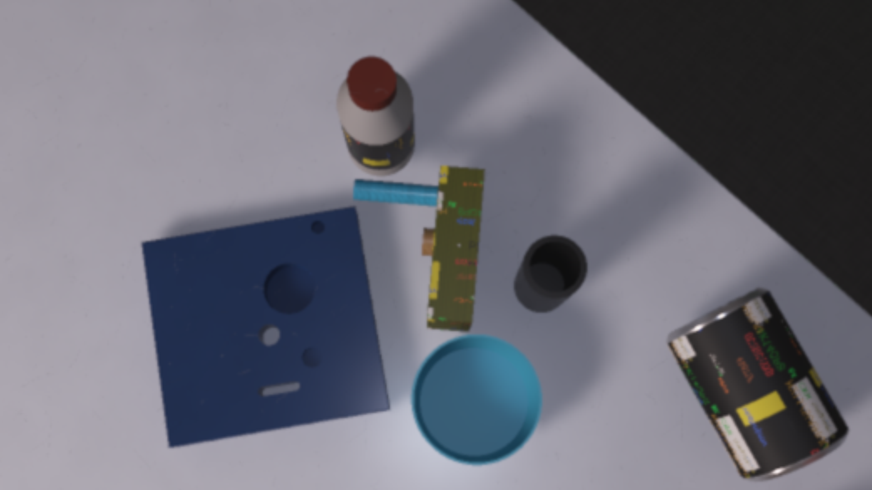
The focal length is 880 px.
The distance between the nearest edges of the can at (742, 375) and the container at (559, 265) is 6.9 cm.
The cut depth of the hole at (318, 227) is 0.7 cm.
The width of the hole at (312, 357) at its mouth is 1.4 cm.
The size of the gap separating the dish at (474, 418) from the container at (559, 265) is 3.2 cm.
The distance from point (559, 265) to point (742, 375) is 14.2 cm.
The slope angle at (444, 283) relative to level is 0 deg.
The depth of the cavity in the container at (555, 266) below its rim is 6.4 cm.
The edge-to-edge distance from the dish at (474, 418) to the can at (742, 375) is 9.0 cm.
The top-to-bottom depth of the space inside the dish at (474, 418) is 3.4 cm.
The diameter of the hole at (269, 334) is 1.5 cm.
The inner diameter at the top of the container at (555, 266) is 3.3 cm.
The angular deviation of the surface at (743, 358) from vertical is 73 deg.
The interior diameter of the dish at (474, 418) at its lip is 8.3 cm.
